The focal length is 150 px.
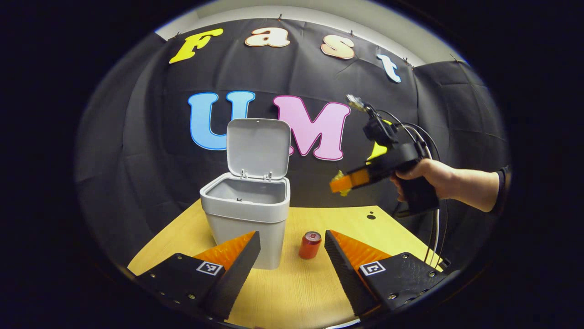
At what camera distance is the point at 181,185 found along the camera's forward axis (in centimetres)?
67.1

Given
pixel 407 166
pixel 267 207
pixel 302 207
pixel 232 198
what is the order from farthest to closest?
pixel 302 207, pixel 232 198, pixel 267 207, pixel 407 166

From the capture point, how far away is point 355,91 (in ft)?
1.907

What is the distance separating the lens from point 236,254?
9.3 centimetres

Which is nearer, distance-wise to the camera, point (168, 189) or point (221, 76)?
point (221, 76)

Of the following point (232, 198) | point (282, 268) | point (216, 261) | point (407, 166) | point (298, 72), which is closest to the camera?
point (216, 261)

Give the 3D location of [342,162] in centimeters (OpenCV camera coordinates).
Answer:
(25.0, -3.8, 69.5)

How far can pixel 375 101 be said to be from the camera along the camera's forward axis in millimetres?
600

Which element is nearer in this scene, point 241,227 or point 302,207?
point 241,227

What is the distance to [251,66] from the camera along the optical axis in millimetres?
509

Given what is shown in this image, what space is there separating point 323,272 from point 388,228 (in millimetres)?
463

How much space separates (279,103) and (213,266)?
0.658 meters

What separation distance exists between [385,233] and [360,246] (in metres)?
0.671

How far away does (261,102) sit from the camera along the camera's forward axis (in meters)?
0.578

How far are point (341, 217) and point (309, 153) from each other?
1.360 feet

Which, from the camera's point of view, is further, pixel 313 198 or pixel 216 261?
pixel 313 198

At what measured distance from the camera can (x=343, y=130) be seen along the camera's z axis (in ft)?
2.096

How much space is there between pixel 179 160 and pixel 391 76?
134.5 cm

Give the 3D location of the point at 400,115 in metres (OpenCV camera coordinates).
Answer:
(0.638, -0.360, 0.629)

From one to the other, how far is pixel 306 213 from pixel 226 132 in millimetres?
609

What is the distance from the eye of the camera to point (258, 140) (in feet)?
1.384

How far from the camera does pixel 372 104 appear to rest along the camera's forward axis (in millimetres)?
605

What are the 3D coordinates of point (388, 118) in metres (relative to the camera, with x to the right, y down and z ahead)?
(0.531, -0.321, 0.635)
